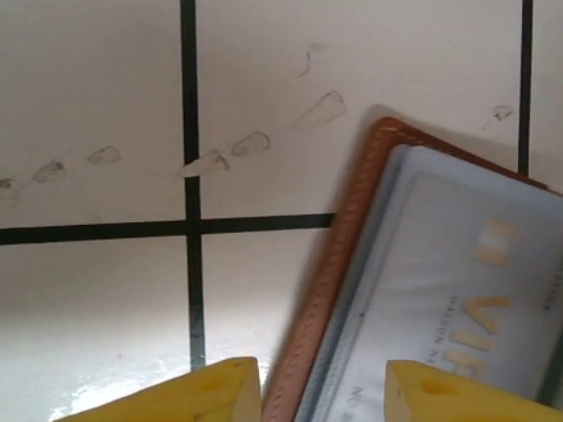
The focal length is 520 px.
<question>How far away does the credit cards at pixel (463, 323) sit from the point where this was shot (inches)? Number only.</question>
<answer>5.1</answer>
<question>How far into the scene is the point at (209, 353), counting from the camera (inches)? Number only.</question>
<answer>5.6</answer>
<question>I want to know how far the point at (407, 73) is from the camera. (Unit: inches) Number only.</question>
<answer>5.7</answer>
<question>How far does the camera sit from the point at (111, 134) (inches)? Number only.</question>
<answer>5.1</answer>
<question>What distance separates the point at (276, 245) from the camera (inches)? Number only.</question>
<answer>5.6</answer>
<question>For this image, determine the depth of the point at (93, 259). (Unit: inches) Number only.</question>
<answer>5.2</answer>
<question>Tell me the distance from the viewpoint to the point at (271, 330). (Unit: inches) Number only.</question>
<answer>5.7</answer>
